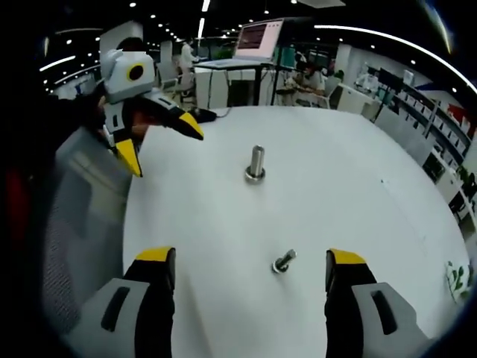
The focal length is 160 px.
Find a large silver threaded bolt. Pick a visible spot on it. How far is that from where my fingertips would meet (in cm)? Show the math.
Where the fingertips would meet: pixel (248, 255), depth ≈ 12.5 cm
Large silver threaded bolt: pixel (254, 171), depth ≈ 26.5 cm
Ahead = object depth − fingertip depth = 26.5 − 12.5 = 14.0 cm
Right of the fingertips ≈ 1.3 cm
Down from the fingertips ≈ -8.0 cm
Distance = √(ahead² + right² + down²) = √(14.0² + 1.3² + (-8.0)²) = 16.2 cm
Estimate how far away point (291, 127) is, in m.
0.457
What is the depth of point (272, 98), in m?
1.792
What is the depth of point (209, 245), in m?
0.196
